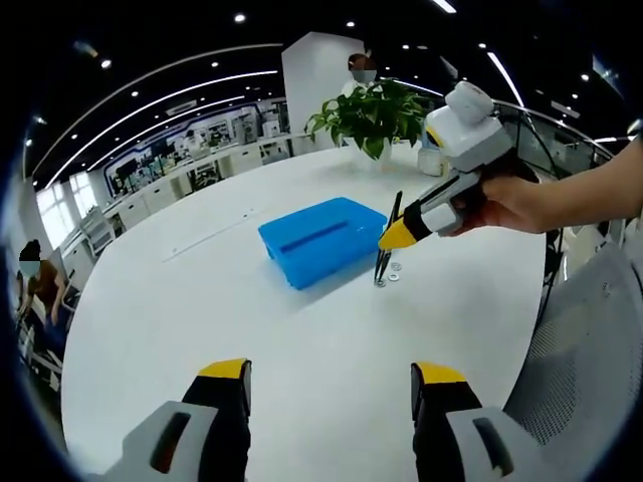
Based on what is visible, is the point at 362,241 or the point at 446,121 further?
the point at 362,241

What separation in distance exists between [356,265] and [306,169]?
60.3 cm

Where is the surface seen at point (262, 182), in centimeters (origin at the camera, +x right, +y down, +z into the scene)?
(-25.6, -28.0, 71.4)

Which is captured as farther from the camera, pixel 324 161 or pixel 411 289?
pixel 324 161

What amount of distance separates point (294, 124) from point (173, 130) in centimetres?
329.6

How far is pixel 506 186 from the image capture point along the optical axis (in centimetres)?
13.3

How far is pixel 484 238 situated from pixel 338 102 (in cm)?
57.0

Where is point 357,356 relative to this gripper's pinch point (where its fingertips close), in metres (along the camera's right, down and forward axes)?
(0.022, 0.042, 0.084)

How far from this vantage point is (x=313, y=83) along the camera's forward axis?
2129mm

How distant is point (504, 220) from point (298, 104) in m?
3.269

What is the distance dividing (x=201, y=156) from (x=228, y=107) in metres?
1.611

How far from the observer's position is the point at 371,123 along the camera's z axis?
535 millimetres

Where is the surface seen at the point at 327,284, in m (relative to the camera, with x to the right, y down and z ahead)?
(-0.007, 0.036, 0.285)

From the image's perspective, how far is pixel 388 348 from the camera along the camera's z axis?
7.95 inches

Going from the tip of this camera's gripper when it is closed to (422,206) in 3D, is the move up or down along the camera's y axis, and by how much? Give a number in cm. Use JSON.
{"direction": "up", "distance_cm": 11.0}

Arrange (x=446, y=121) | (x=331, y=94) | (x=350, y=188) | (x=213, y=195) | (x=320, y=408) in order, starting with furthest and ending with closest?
(x=331, y=94), (x=213, y=195), (x=350, y=188), (x=320, y=408), (x=446, y=121)

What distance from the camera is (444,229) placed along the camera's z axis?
0.188m

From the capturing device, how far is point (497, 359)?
16.2cm

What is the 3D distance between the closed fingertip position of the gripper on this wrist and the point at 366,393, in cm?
8.9

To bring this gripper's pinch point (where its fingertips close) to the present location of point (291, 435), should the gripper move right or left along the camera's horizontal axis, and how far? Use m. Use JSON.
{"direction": "left", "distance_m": 0.040}

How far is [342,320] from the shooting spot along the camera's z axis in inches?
9.33

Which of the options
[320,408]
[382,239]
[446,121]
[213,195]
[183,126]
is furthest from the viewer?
[183,126]

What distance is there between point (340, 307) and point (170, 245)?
1.555 feet

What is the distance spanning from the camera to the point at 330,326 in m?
0.232

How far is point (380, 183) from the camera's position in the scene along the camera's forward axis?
0.580 m

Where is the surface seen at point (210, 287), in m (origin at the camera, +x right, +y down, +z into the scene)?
(-0.195, 0.047, 0.298)

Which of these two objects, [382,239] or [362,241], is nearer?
[382,239]
